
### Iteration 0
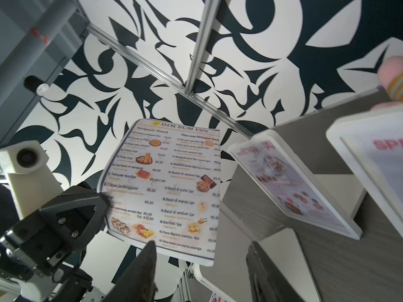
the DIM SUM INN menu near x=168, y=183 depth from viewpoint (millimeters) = 200
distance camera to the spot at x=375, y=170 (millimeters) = 127
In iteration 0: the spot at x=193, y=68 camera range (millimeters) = 660

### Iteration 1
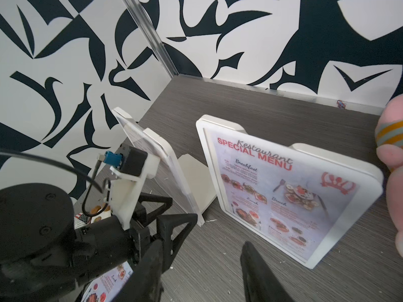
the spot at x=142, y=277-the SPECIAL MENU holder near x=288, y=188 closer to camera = spot at x=142, y=277
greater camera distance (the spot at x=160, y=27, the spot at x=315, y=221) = spot at x=160, y=27
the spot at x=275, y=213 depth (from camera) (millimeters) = 208

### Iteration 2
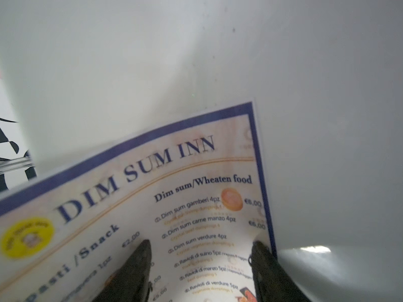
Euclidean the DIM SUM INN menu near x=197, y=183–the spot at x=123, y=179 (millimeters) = 37
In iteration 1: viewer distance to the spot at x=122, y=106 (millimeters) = 638
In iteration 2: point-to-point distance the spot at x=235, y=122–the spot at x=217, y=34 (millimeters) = 34
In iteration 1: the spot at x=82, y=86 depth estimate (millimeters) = 533
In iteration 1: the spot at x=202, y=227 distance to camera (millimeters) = 350
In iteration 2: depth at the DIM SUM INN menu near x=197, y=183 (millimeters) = 94
